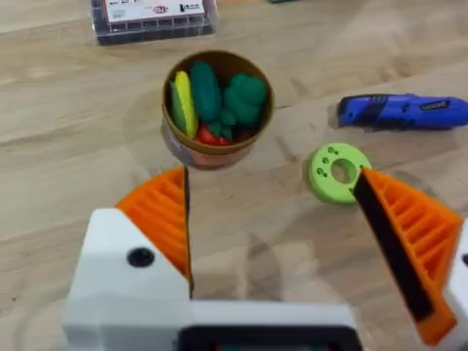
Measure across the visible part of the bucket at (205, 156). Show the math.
Real size ~ 14.3 cm
Opposite edges: (217, 51), (217, 167)
Size in the image = 167 - 51 = 116 px
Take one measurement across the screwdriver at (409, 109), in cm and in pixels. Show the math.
Real size ~ 4.8 cm
Opposite edges: (409, 94), (409, 128)
Size in the image = 128 - 94 = 34 px
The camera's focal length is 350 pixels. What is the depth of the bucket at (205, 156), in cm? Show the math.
Depth = focal length * real size / size in the image = 350 * 14.3 / 116 = 43.1 cm
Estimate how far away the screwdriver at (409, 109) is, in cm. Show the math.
Depth = focal length * real size / size in the image = 350 * 4.8 / 34 = 49.4 cm
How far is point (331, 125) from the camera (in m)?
0.51
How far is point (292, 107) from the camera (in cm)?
51.4
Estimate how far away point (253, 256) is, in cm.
44.0
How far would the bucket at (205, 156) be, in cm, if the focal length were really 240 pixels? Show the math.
Depth = focal length * real size / size in the image = 240 * 14.3 / 116 = 29.6 cm
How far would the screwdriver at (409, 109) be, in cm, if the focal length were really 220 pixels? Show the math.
Depth = focal length * real size / size in the image = 220 * 4.8 / 34 = 31.1 cm
